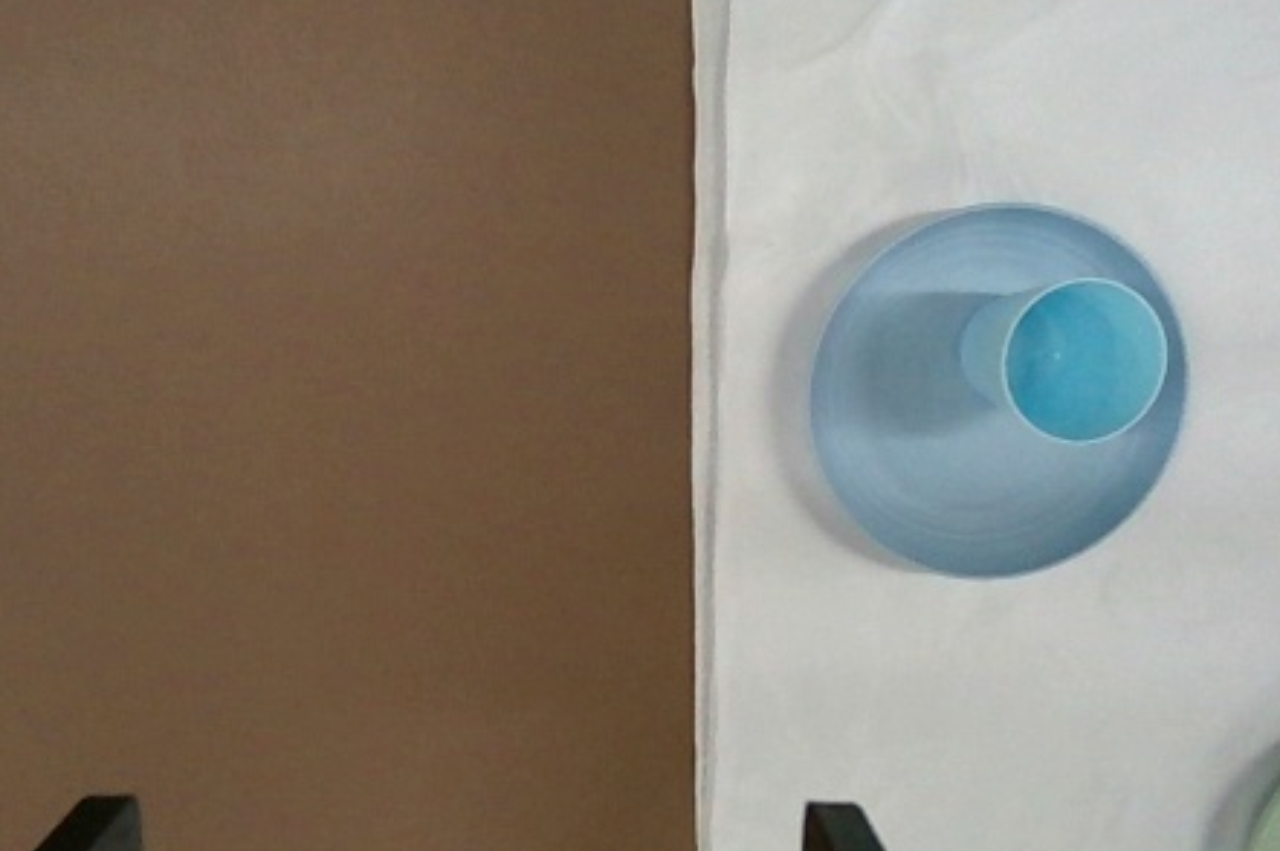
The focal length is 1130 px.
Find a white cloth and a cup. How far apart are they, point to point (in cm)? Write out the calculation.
White cloth: at (1159, 18), depth ≈ 56.3 cm
Cup: at (1070, 357), depth ≈ 56.1 cm
Difference in the image plane ≈ 17.8 cm
Depth difference = 56.3 - 56.1 = 0.2 cm
Distance = √(difference in the image plane² + depth difference²) = √(17.8² + 0.2²) = 17.8 cm
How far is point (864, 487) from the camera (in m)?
0.60
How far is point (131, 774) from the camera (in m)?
0.66
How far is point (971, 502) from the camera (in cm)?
60.4
